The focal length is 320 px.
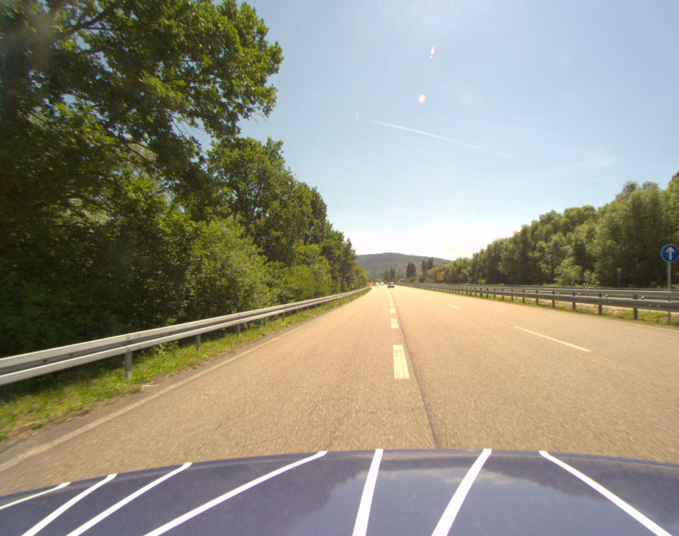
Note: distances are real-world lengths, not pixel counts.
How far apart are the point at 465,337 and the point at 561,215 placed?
64.1m

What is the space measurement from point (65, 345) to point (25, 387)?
3.88m

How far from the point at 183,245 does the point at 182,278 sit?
1.14 metres

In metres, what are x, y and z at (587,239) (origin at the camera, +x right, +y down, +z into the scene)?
(40.68, -4.77, 47.72)

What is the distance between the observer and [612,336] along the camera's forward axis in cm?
777

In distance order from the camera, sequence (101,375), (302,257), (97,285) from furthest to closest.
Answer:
(302,257) → (97,285) → (101,375)

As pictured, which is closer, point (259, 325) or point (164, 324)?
point (164, 324)

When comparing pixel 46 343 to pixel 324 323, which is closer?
pixel 46 343

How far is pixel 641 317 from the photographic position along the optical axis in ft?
35.6

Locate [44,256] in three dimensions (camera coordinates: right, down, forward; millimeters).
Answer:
(-5773, -186, 7209)

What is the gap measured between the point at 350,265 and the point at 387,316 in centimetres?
3565

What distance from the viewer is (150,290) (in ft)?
32.7

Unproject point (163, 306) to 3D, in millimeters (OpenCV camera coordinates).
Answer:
(-5234, 1225, 10448)

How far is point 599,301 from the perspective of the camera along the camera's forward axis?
1210 cm

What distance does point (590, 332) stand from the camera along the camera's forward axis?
853cm

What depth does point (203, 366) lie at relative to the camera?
6.95m

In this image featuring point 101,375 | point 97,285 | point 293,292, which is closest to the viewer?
point 101,375

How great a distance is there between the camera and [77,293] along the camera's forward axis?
762 centimetres

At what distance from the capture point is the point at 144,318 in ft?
34.1

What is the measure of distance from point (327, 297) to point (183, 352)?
16922 millimetres

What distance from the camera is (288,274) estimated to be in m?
20.2

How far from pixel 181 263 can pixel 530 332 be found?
11412 millimetres
